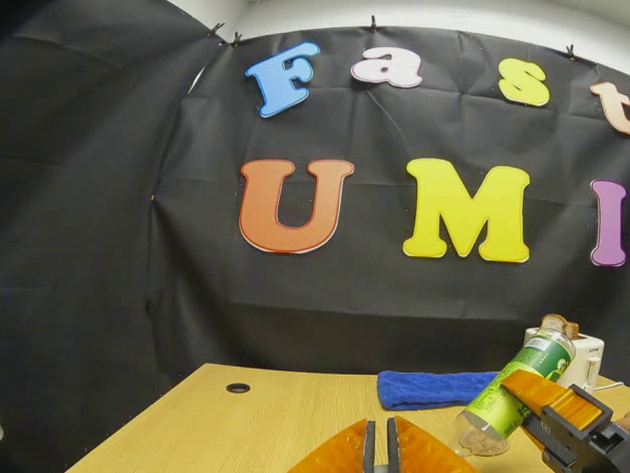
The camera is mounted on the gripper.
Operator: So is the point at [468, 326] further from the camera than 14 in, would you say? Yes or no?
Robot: Yes
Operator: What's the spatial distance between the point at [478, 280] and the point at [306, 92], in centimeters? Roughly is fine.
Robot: The distance is about 82 cm.
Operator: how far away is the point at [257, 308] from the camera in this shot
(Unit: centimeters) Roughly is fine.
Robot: About 79 cm from the camera.
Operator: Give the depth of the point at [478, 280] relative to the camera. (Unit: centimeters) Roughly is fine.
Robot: That's 71 cm.
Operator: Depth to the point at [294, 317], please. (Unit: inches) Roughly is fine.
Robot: Looks like 30 in.
